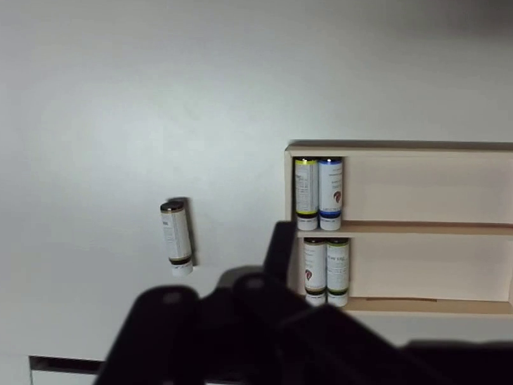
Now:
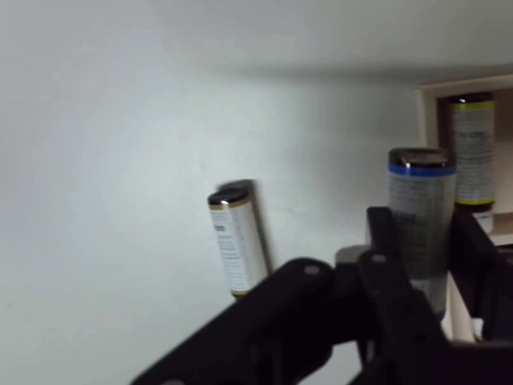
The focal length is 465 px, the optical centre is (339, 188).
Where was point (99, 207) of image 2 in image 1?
[97, 205]
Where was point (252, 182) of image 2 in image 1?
[186, 199]
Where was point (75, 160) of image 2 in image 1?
[85, 177]
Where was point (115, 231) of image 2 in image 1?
[105, 219]
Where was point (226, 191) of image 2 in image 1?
[171, 202]
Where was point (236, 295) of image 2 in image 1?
[171, 261]
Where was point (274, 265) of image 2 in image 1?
[196, 246]
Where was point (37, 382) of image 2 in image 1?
[50, 305]
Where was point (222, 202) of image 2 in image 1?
[168, 209]
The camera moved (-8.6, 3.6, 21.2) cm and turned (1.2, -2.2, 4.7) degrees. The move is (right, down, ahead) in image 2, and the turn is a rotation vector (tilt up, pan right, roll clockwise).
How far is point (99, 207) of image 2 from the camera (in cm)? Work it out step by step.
Match in image 1: (97, 205)
Lens distortion: small
Corrected for the turn = (97, 205) rotated by (-1.2, 2.2, -4.7) degrees = (121, 233)
Shift in y = 233 - 207 = 26 px
Pixels from centre = 233 - 188 = 45 px
Depth = (focal length * move down - pixels from centre * move ahead) / shift = (465 * 3.6 - 45 * 21.2) / 26 = (1674 - 954) / 26 = 720 / 26 = 27.7 cm
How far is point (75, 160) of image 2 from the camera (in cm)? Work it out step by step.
Match in image 1: (85, 177)
Lens distortion: small
Corrected for the turn = (85, 177) rotated by (-1.2, 2.2, -4.7) degrees = (108, 207)
Shift in y = 207 - 160 = 47 px
Pixels from centre = 207 - 188 = 19 px
Depth = (focal length * move down - pixels from centre * move ahead) / shift = (465 * 3.6 - 19 * 21.2) / 47 = (1674 - 402.8) / 47 = 1271.2 / 47 = 27.0 cm
